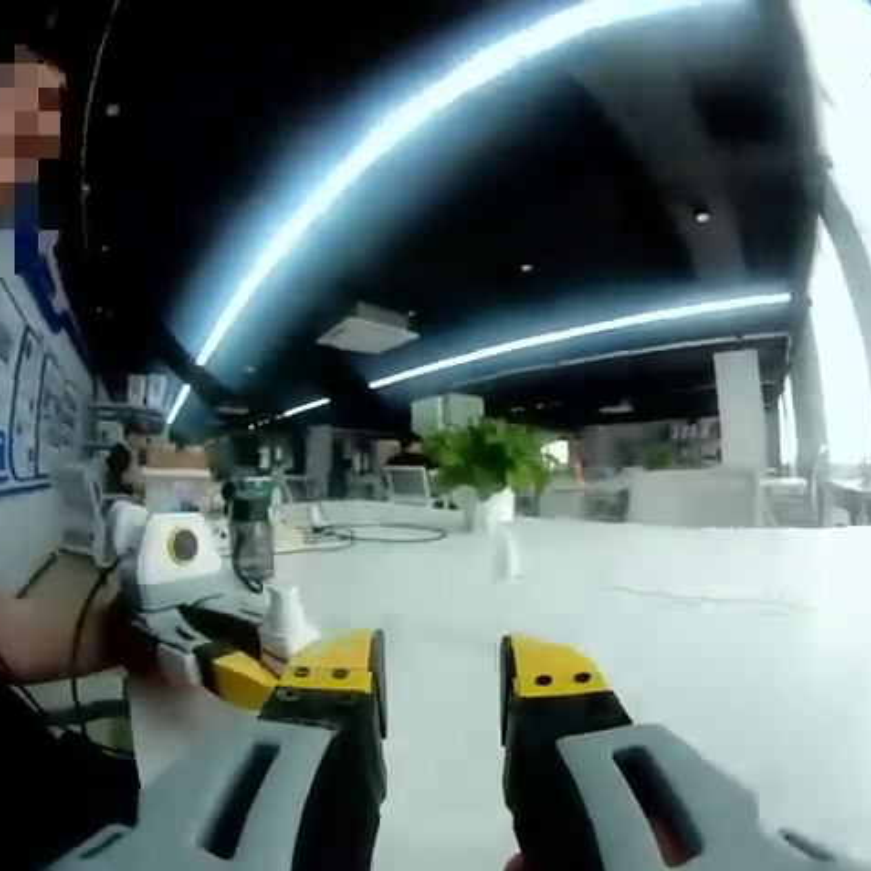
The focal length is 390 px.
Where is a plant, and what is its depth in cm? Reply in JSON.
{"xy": [493, 455], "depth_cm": 97.0}
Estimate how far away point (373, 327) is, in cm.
402.4
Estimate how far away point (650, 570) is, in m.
0.586
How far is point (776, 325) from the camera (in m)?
3.415
